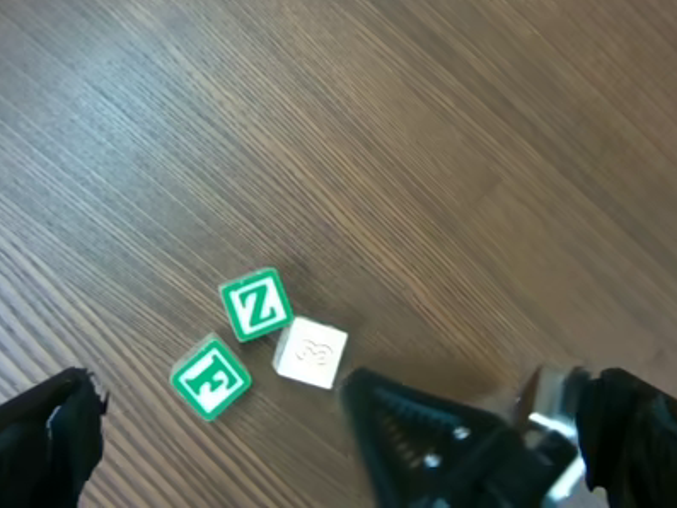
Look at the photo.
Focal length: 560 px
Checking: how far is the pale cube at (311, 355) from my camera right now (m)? The pale cube at (311, 355) lies at roughly 0.284 m from the camera.
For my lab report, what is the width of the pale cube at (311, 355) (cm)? A gripper closing on the pale cube at (311, 355) needs an opening of about 3.4 cm.
